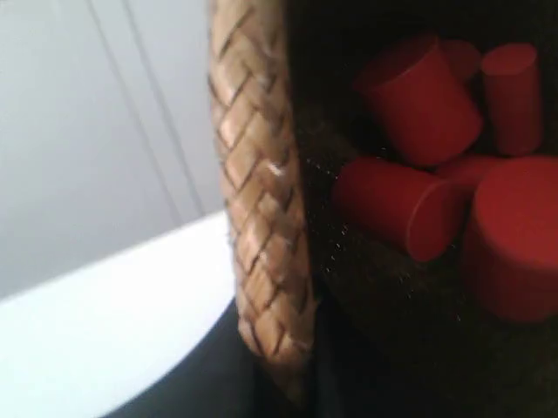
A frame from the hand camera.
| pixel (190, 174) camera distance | 69.7 centimetres |
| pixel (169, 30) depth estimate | 61.3 centimetres |
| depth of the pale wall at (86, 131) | 63.5 centimetres |
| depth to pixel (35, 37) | 57.8 centimetres |
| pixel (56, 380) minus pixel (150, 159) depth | -14.5 centimetres |
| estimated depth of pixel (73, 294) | 66.2 centimetres |
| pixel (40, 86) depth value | 60.2 centimetres |
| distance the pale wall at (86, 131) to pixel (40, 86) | 8.2 centimetres |
